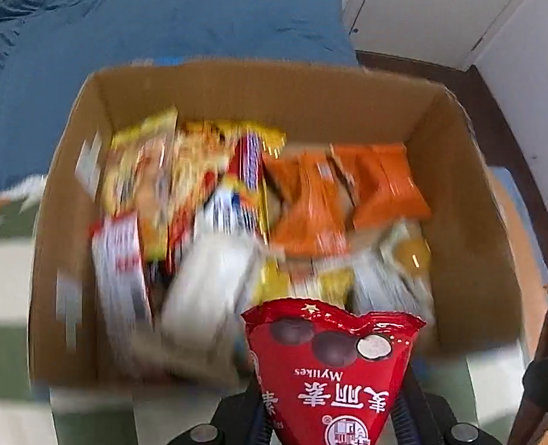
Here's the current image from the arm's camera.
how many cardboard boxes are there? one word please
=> one
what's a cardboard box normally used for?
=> storing or shipping things
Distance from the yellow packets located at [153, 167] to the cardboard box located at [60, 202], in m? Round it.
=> 0.09 meters.
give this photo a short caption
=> gripper holding a packet over a box of snacks
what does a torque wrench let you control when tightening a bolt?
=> how much twisting force is applied
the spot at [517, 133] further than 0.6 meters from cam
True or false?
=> True.
